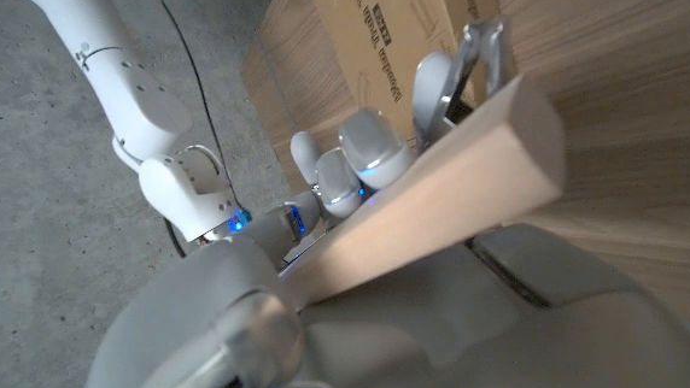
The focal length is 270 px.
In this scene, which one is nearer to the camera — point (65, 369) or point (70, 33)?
point (70, 33)

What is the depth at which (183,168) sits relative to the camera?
0.33m

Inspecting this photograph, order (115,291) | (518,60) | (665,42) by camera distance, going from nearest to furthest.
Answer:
(665,42), (518,60), (115,291)

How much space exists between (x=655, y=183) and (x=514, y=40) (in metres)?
0.14

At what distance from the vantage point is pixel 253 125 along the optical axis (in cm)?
81.6

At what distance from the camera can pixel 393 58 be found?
0.800 feet

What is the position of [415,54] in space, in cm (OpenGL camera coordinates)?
(5.9, 10.7, -22.5)

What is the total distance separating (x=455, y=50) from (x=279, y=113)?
0.57 metres

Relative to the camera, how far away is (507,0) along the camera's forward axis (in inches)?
8.49

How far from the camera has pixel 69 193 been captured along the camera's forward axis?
24.22 inches

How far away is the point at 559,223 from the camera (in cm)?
25.2

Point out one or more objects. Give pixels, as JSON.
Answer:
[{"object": "stick", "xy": [455, 181]}]

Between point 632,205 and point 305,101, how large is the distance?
50.0 cm

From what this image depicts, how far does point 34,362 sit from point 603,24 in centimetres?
103.2

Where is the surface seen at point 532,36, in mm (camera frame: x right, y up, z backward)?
(150, 115, -212)

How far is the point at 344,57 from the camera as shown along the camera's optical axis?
29.7 centimetres

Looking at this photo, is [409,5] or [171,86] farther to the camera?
[171,86]

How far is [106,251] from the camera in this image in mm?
647
